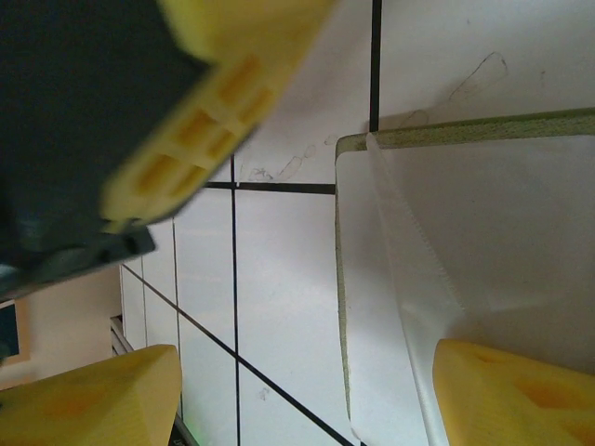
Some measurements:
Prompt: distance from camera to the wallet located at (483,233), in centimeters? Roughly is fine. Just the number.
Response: 9

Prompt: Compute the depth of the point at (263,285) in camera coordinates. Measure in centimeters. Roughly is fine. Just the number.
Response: 19

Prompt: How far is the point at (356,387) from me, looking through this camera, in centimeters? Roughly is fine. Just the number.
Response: 13

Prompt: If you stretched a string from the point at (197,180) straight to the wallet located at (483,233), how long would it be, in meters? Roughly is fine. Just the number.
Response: 0.07

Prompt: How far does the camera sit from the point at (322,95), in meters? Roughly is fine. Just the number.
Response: 0.14

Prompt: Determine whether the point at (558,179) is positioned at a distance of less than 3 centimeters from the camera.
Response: no

